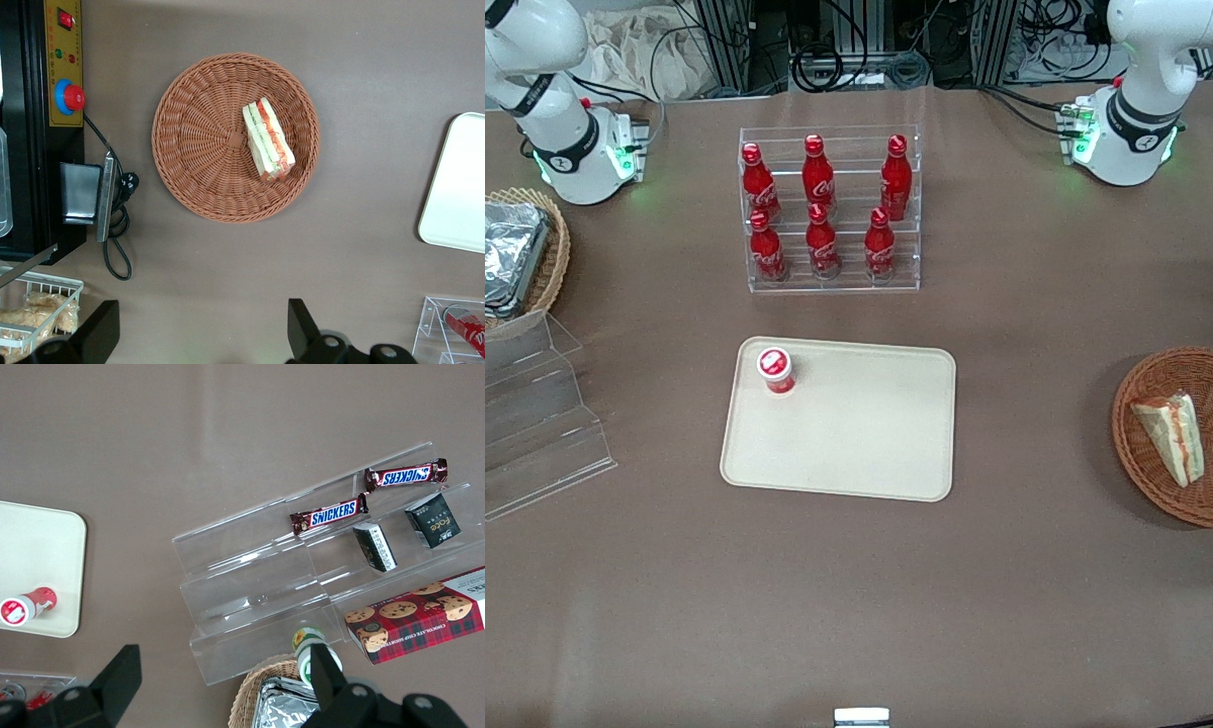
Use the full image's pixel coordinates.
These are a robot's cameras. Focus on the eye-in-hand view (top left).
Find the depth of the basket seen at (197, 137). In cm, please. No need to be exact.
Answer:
54 centimeters
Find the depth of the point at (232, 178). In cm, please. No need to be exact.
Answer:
56 centimeters
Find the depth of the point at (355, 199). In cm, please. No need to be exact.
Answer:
58 centimeters
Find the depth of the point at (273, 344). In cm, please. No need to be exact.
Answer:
64 centimeters
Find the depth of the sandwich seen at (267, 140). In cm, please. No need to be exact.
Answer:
46 centimeters
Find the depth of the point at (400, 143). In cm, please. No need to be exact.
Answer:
56 centimeters
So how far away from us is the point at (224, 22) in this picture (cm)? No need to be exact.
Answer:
52 centimeters
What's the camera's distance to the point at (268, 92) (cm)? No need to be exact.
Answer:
53 centimeters
